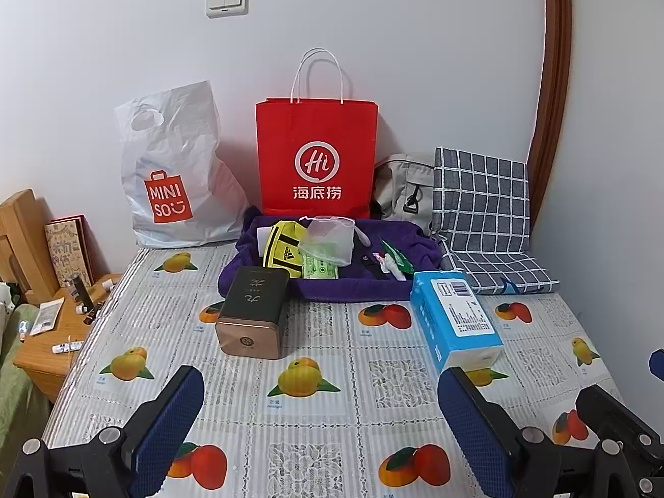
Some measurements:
Prompt: At what distance from the camera does the white plastic bag at (173, 174) appear in inches?
Response: That's 18.8 inches.

Prompt: Quick check: how far is the red paper bag at (315, 159) from the wooden nightstand at (57, 337) in inches?
Response: ~30.6 inches

Prompt: How wide does the hand have to open to take the dark tin box in inches?
Response: About 3.2 inches across.

